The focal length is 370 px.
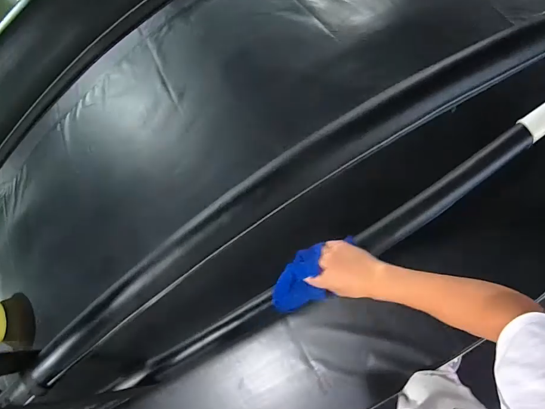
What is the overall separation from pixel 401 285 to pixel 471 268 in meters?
1.39

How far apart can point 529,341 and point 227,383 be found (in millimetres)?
1000

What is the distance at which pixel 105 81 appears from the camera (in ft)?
5.30

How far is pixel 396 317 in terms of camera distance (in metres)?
0.96

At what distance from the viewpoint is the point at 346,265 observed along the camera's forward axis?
567 mm

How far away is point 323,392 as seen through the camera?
0.98m

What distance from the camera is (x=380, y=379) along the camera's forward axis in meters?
0.95

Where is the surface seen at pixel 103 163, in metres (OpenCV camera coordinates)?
(-0.722, -0.197, 1.451)

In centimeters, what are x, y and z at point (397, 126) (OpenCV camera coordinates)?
(13.1, -8.7, 37.5)

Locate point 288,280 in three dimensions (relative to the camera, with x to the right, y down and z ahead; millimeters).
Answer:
(28, 129, 621)

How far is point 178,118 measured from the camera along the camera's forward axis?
1.40 meters

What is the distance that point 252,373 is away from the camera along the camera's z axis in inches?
42.56

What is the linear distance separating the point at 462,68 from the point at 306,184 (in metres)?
0.23

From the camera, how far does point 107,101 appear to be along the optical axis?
1.56 meters

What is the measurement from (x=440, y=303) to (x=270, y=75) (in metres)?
1.04

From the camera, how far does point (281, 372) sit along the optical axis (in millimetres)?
1055
